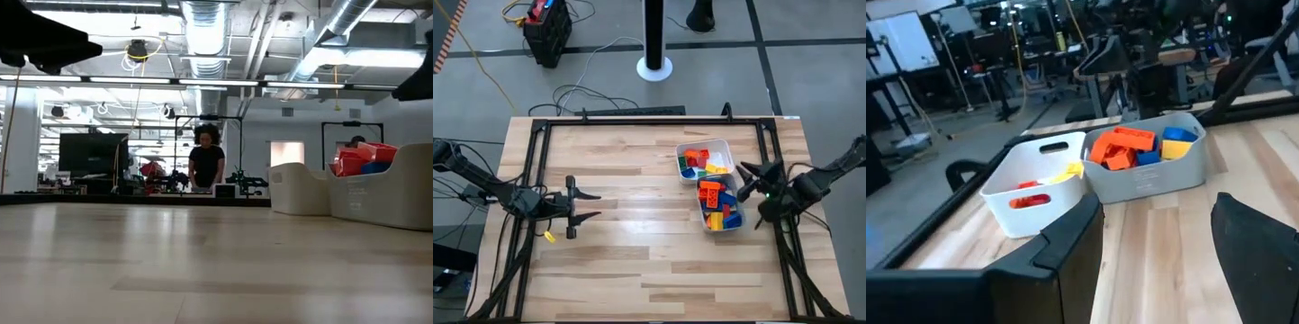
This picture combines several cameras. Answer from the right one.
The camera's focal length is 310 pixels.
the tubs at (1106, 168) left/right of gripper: left
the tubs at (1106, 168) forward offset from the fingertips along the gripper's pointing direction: 341 mm
